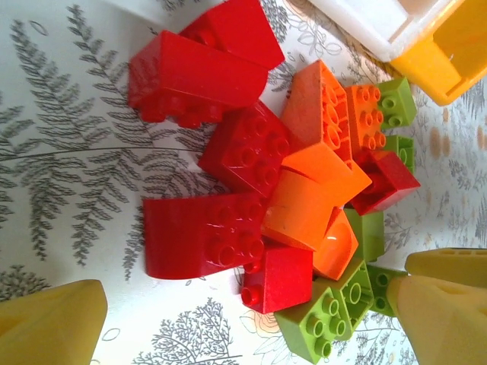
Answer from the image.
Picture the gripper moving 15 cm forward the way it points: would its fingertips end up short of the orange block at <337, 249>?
no

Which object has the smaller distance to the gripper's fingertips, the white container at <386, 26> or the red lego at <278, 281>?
the red lego

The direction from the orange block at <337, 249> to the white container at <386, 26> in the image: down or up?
up

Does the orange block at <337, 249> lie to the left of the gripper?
no

